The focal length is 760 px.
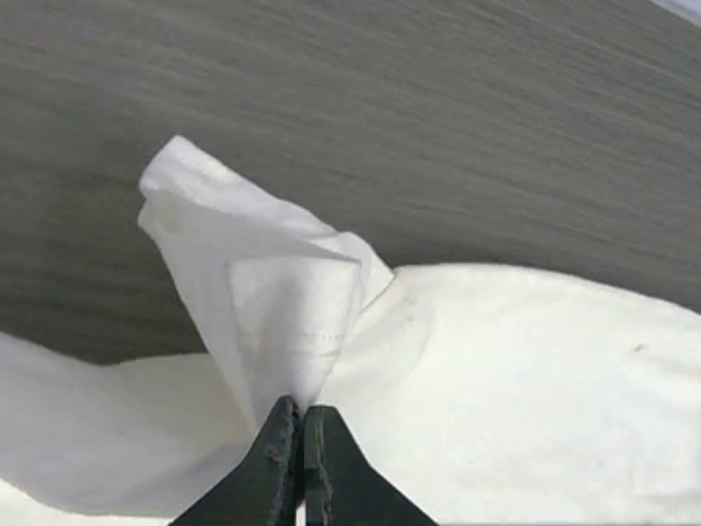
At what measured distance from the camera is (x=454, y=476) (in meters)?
0.371

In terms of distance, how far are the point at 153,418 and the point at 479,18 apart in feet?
0.853

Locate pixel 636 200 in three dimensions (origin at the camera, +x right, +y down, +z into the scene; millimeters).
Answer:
(165, -36, 448)

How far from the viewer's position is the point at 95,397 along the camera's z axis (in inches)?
11.33

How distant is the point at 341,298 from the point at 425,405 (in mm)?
222

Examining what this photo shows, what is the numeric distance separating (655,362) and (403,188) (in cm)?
19.2

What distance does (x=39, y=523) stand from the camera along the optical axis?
277mm

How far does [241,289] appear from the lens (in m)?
0.165

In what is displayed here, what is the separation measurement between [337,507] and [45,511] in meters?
0.230

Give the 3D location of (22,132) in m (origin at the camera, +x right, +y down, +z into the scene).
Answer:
(-0.126, -0.050, 0.292)

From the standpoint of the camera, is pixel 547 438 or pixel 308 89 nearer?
pixel 308 89

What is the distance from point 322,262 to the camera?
155 millimetres

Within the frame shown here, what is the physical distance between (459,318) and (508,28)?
157mm

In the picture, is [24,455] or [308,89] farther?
[308,89]

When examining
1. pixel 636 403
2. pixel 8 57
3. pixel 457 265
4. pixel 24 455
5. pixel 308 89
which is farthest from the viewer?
pixel 636 403

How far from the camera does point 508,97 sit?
408 mm

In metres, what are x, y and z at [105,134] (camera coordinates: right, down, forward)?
(-0.098, -0.052, 0.307)

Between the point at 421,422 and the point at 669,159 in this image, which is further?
the point at 669,159

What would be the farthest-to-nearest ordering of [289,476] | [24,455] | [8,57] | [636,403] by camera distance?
[636,403], [8,57], [24,455], [289,476]

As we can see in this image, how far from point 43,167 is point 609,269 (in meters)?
0.301

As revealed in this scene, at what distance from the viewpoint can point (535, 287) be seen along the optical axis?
40.4 centimetres

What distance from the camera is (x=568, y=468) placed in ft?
1.330

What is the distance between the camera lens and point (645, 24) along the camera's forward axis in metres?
0.464
